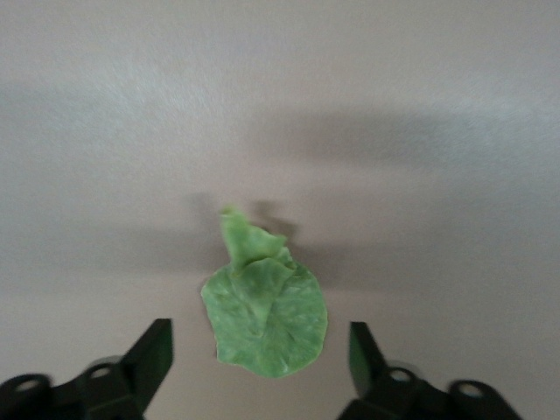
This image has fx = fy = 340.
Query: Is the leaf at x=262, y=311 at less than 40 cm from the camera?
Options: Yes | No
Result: Yes
